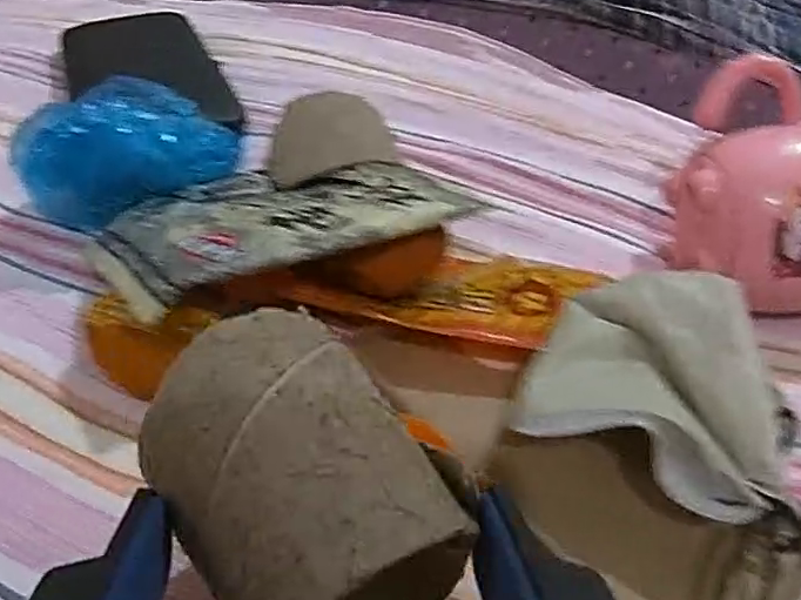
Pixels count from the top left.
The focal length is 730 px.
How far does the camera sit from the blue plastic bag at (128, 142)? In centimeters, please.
23.9 centimeters
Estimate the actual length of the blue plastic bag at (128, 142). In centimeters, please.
7.0 centimeters
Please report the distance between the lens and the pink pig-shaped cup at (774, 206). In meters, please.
0.221 meters
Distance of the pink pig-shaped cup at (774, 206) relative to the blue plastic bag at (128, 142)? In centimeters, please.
23.1 centimeters
